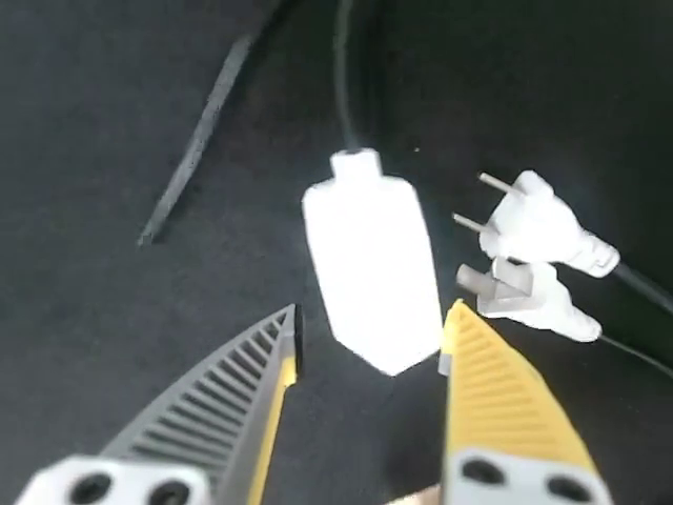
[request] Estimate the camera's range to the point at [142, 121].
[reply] Approx. 5 inches.
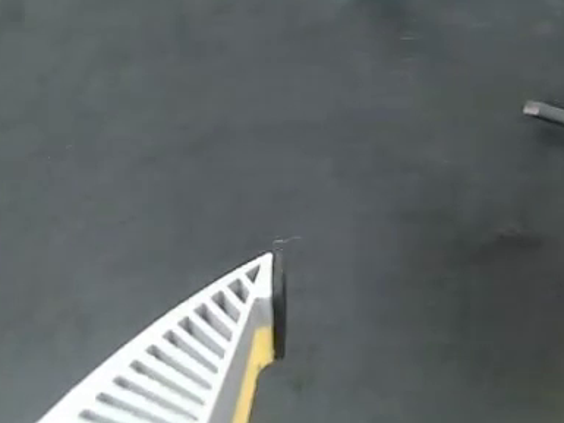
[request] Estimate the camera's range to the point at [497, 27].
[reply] Approx. 8 inches.
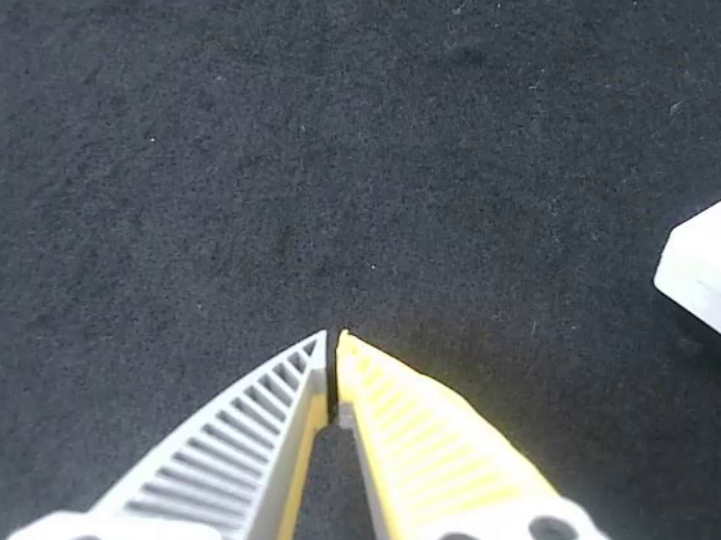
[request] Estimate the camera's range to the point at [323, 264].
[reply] Approx. 6 inches.
